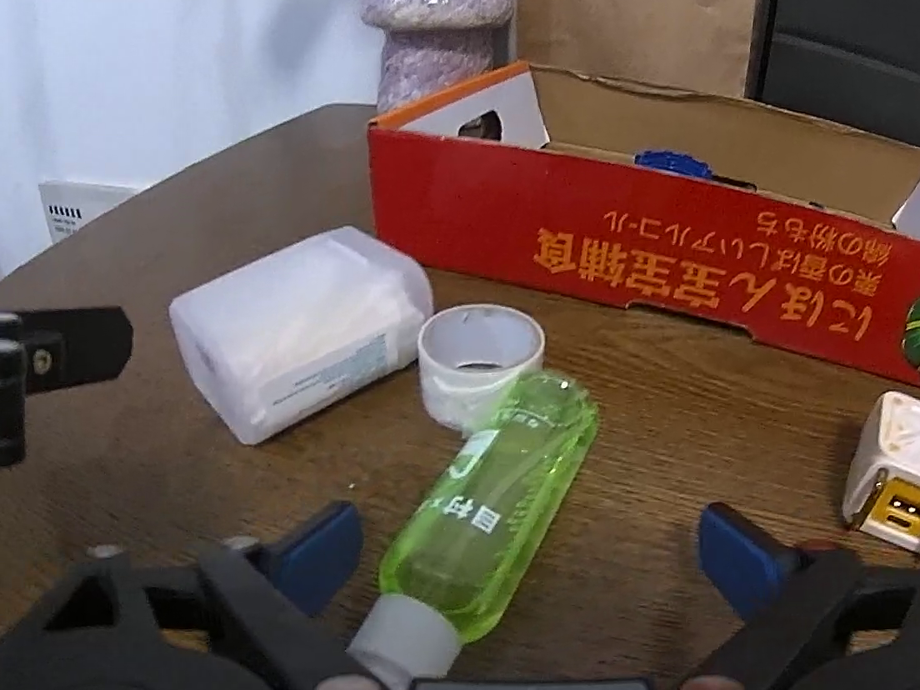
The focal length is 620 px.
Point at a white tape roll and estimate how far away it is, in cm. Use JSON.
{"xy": [447, 388], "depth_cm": 20.4}
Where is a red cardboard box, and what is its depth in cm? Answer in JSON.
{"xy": [698, 262], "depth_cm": 25.6}
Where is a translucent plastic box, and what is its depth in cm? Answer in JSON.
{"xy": [299, 337], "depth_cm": 19.3}
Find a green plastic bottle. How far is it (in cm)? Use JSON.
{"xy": [497, 497], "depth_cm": 15.4}
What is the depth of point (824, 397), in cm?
24.2
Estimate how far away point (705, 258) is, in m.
0.254
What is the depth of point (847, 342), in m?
0.253
